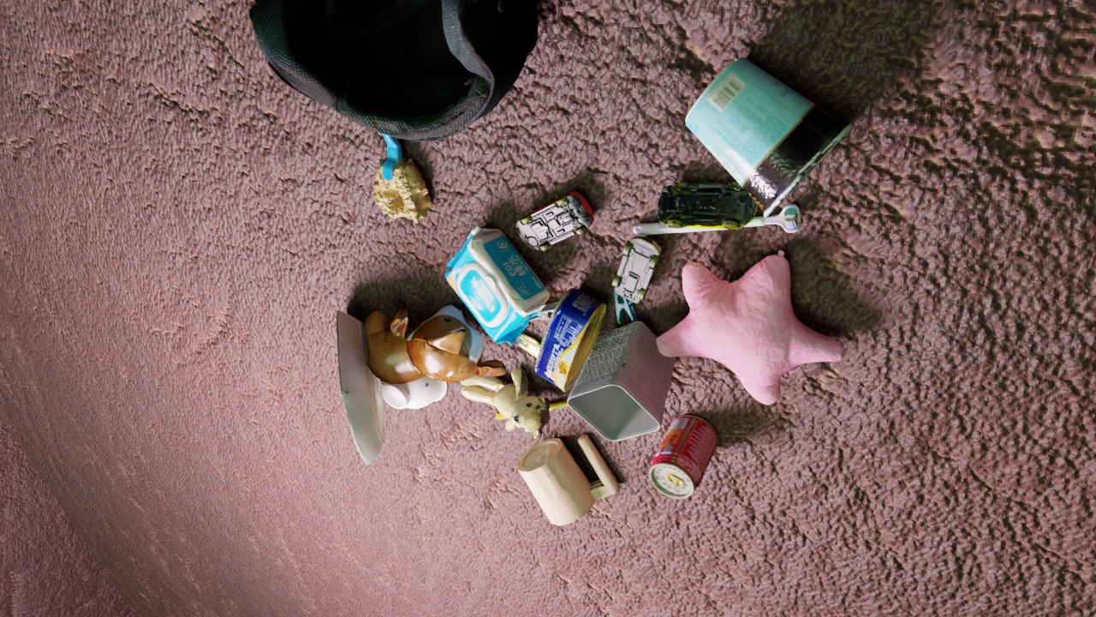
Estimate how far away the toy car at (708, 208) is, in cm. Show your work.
Edge pixels: (657, 205), (758, 206)
Physical span ≈ 10.6 cm
Span in pixels = √((758 - 657)² + (206 - 205)²) = 101 px
Focal length ≈ 790 px
Distance from the camera = focal length × physical span / span in pixels = 790 × 10.6 / 101 = 82.9 cm
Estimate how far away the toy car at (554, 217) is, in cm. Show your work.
Edge pixels: (522, 240), (589, 203)
Physical span ≈ 9.2 cm
Span in pixels = √((589 - 522)² + (240 - 203)²) = 77 px
Distance from the camera = focal length × physical span / span in pixels = 790 × 9.2 / 77 = 94.4 cm
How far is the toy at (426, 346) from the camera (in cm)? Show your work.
Edge pixels: (368, 367), (503, 363)
Physical span ≈ 19.3 cm
Span in pixels = √((503 - 368)² + (367 - 363)²) = 135 px
Distance from the camera = focal length × physical span / span in pixels = 790 × 19.3 / 135 = 112.9 cm
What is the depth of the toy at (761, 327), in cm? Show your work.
Edge pixels: (656, 345), (842, 345)
Physical span ≈ 20.4 cm
Span in pixels = 842 - 656 = 186 px
Distance from the camera = focal length × physical span / span in pixels = 790 × 20.4 / 186 = 86.6 cm
